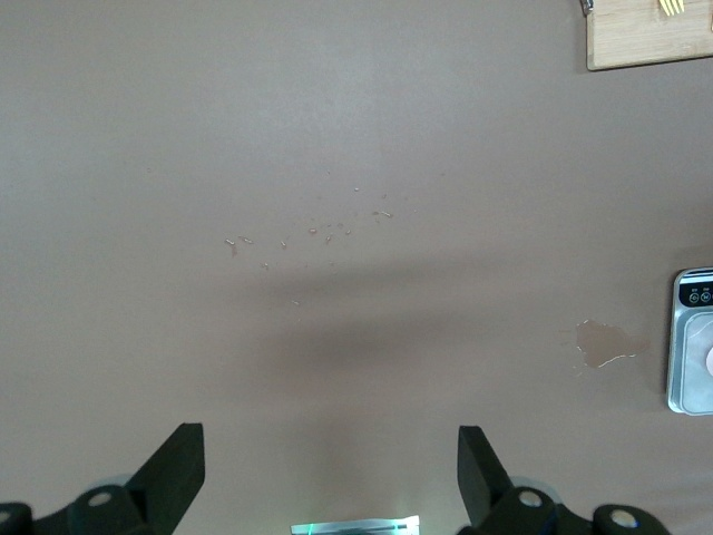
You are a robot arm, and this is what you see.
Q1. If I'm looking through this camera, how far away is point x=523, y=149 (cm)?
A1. 52.8

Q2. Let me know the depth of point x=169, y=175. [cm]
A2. 53.5

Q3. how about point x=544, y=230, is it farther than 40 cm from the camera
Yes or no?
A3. Yes

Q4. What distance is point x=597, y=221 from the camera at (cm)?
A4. 54.8

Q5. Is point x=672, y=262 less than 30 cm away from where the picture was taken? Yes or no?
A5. No

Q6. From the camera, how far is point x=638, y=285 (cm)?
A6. 56.7

